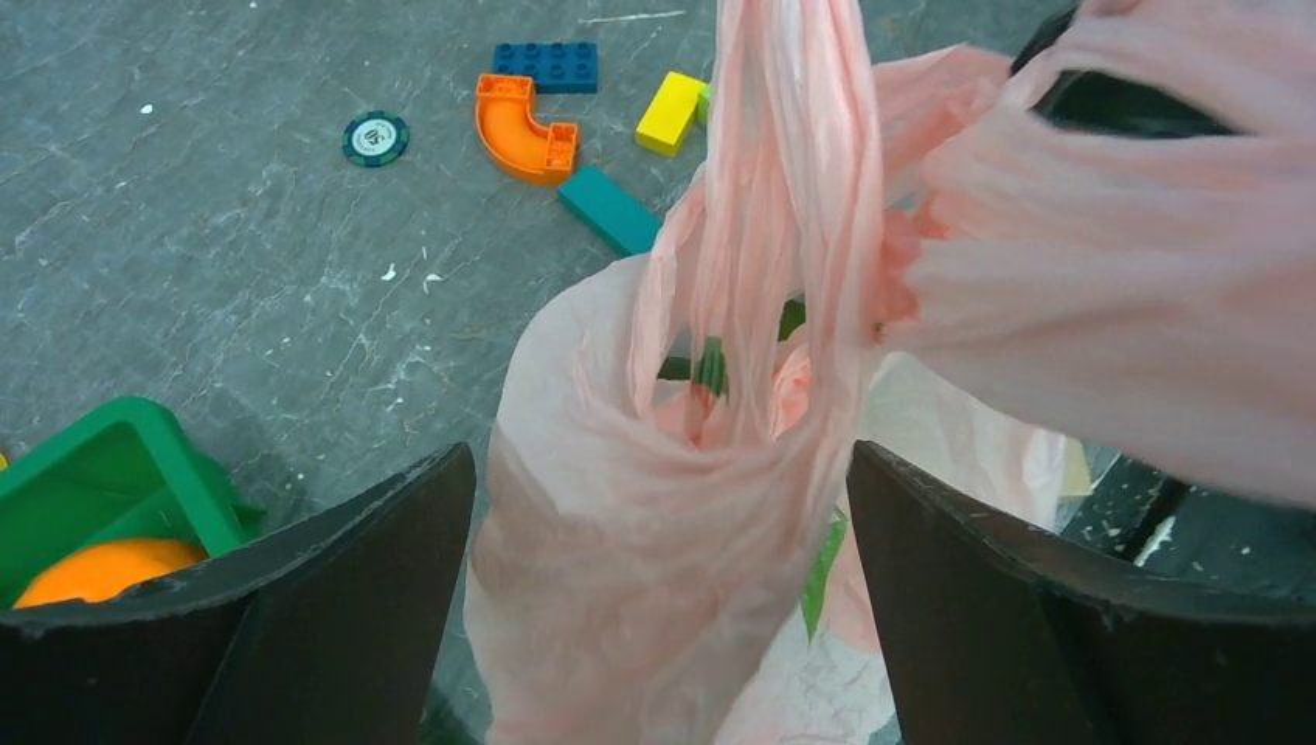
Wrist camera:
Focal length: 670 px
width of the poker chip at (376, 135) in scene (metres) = 0.040
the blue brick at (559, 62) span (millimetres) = 64
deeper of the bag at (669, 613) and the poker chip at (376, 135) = poker chip
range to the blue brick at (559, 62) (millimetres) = 413
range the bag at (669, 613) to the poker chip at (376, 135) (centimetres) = 37.2
